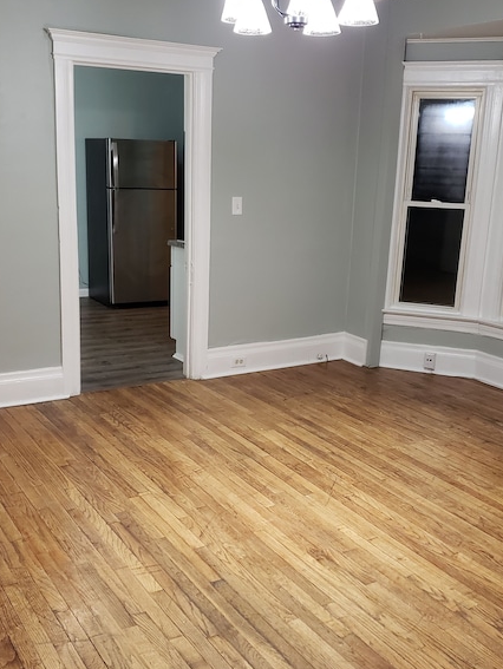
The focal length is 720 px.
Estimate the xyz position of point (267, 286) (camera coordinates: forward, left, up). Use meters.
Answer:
(5.39, -0.12, 0.36)

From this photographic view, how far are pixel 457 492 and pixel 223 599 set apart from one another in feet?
4.82

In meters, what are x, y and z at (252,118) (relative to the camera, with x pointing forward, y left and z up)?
(5.03, -0.01, 1.51)

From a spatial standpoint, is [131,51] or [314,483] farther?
[131,51]

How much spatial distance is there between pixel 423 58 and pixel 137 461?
349 centimetres

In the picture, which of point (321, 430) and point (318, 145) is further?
point (318, 145)

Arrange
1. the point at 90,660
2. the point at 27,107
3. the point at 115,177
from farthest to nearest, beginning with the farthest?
the point at 115,177 → the point at 27,107 → the point at 90,660

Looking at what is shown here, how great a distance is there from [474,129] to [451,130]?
0.17 metres

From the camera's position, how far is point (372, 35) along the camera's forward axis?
5.24 m

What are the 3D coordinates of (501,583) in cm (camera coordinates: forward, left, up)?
(277, -97, -97)

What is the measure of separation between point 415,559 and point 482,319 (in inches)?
111

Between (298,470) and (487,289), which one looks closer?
(298,470)

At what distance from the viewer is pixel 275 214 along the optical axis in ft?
17.4

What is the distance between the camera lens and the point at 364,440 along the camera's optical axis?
4.20 meters

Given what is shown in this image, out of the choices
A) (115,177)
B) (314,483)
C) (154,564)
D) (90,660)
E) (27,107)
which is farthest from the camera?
(115,177)

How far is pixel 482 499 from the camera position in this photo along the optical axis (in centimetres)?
349

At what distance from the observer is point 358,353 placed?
226 inches

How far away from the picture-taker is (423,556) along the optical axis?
2957 millimetres

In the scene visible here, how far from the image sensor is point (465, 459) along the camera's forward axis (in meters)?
3.96

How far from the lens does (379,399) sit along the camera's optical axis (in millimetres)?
4917

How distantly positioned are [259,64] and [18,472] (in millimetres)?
3128

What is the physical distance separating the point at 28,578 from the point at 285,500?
122 cm

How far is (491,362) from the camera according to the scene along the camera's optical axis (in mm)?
5306
